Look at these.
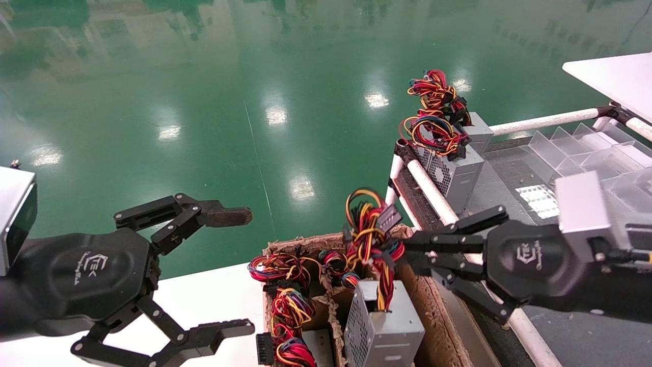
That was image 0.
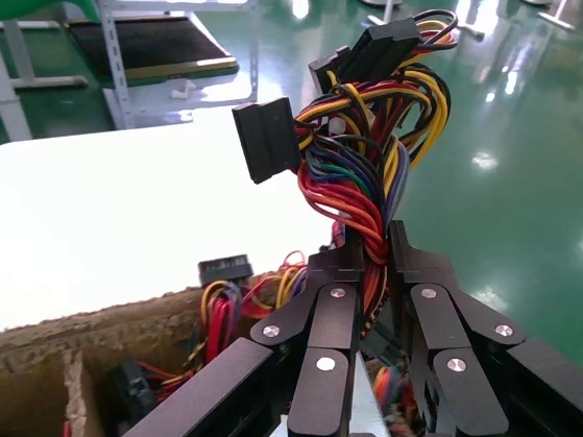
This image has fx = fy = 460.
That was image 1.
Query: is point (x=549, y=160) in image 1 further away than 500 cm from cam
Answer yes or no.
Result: No.
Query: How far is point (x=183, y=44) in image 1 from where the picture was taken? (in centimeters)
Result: 189
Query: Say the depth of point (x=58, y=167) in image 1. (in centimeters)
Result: 93
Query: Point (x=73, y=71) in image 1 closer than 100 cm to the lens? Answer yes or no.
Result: No.
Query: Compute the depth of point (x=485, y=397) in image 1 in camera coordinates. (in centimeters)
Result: 8
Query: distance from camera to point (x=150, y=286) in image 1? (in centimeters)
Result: 71
